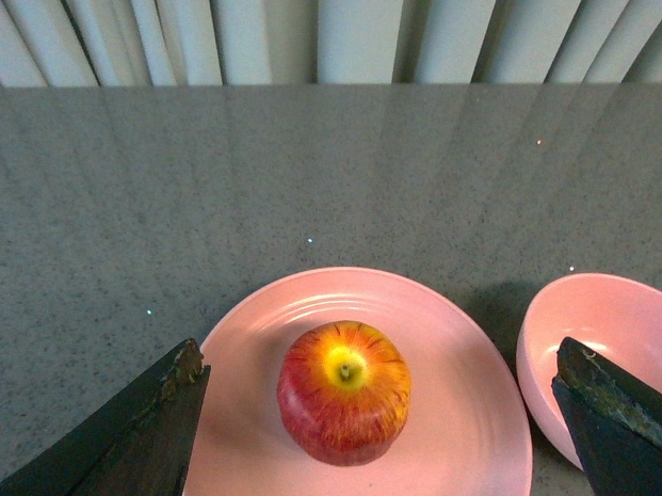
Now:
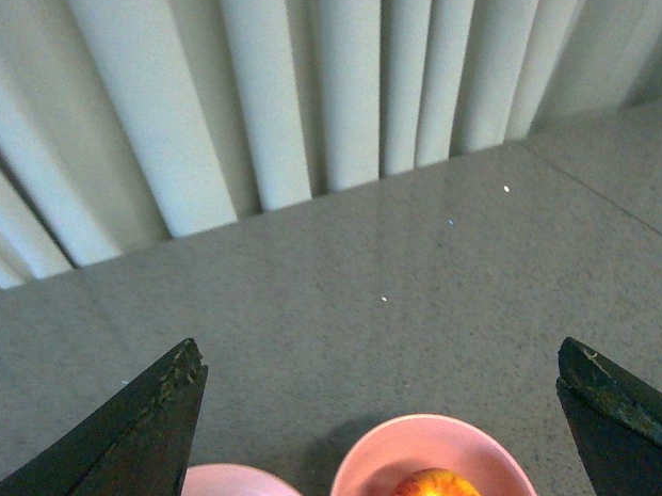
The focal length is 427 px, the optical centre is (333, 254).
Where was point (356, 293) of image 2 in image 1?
[516, 181]
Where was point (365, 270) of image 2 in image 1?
[525, 163]
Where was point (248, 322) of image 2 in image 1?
[405, 178]
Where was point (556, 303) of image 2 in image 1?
out of view
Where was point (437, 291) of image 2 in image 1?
[602, 200]
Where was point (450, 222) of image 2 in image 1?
[617, 144]
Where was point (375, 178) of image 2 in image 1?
[538, 86]
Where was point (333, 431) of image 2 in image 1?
[493, 289]
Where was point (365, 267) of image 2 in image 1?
[525, 161]
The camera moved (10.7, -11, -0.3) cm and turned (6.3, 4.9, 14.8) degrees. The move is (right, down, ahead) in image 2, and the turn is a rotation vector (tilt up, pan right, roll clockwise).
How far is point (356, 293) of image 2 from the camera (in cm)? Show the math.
In image 1: (516, 181)
Lens distortion: small
With the camera's turn undone = (516, 181) rotated by (-6.3, -4.9, -14.8) degrees = (454, 192)
Disparity in y = 192 - 293 = -101 px
Pixels from centre = 192 - 254 = -62 px
Depth = (focal length × move down - pixels from centre × move ahead) / disparity = (427 × (-11) - (-62) × (-0.3)) / (-101) = (-4697 - 18.6) / (-101) = -4715.6 / (-101) = 46.7 cm
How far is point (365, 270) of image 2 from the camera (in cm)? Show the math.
In image 1: (525, 163)
Lens distortion: small
With the camera's turn undone = (525, 163) rotated by (-6.3, -4.9, -14.8) degrees = (457, 174)
Disparity in y = 174 - 270 = -96 px
Pixels from centre = 174 - 254 = -80 px
Depth = (focal length × move down - pixels from centre × move ahead) / disparity = (427 × (-11) - (-80) × (-0.3)) / (-96) = (-4697 - 24) / (-96) = -4721 / (-96) = 49.2 cm
